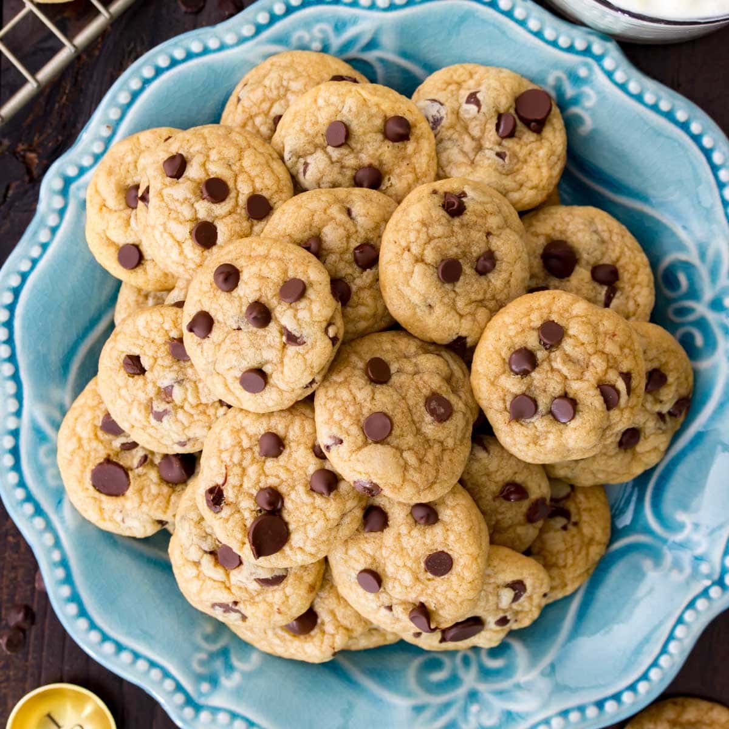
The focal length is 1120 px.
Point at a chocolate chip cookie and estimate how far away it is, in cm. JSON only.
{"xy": [262, 323], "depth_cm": 27.5}
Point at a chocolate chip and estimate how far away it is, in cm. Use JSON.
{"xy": [462, 630], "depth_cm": 30.8}
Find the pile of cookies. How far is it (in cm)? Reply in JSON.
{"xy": [369, 361], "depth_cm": 28.5}
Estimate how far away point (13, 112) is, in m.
0.355
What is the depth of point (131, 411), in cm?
30.1
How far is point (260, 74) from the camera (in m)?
0.318
